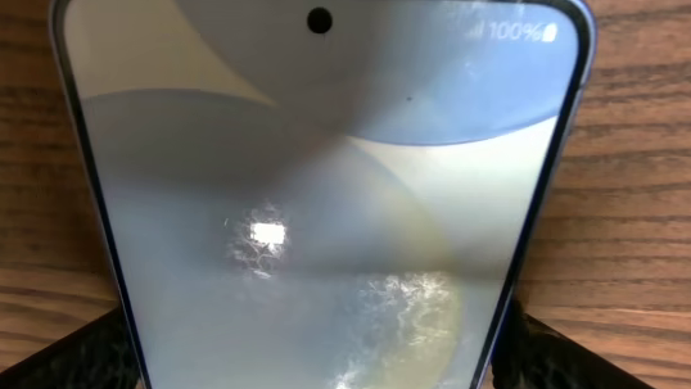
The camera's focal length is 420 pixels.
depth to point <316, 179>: 66 mm
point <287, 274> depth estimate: 76 mm
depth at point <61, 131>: 74 mm
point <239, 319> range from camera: 81 mm
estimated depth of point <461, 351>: 86 mm
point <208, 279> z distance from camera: 76 mm
